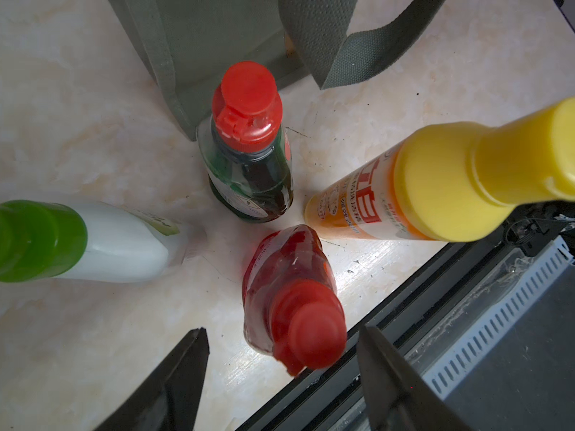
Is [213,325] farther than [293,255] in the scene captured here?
Yes

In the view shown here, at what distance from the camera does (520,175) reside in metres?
0.078

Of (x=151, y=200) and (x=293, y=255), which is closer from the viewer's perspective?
(x=293, y=255)

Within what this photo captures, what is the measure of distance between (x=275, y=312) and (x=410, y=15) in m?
0.209

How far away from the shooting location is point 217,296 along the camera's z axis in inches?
10.73

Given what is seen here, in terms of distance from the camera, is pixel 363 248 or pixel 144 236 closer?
pixel 144 236

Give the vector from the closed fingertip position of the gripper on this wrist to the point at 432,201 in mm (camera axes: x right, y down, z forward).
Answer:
(64, -53, 7)

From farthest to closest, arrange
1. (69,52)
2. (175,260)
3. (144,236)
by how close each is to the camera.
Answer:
(69,52) → (175,260) → (144,236)

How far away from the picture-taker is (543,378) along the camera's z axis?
33.4cm

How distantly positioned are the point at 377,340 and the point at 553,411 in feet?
1.467

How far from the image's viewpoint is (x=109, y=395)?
24.5 cm

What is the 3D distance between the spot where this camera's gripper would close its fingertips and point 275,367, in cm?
21.5

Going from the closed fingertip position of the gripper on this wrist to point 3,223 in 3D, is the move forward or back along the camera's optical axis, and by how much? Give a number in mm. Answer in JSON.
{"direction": "back", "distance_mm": 19}

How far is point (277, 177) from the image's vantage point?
0.138 metres

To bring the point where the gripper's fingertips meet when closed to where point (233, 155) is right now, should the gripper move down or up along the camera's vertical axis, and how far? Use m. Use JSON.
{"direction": "up", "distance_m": 0.074}

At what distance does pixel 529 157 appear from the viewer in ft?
0.244

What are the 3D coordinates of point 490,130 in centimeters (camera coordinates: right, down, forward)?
(7.6, -3.0, 9.1)

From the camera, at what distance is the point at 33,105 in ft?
0.818

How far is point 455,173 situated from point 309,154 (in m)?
0.223

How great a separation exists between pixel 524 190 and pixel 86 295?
34.2 centimetres

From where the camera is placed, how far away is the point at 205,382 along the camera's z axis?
0.264 m

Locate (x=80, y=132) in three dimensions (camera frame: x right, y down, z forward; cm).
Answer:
(-22.9, -8.6, 25.7)

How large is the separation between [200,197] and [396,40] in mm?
233

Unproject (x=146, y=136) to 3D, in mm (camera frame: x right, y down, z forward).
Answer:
(-163, -85, 270)

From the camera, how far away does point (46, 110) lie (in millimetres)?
252

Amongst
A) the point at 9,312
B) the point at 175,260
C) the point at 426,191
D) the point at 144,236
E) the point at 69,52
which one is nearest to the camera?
the point at 426,191

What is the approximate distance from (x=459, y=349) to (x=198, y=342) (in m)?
0.357
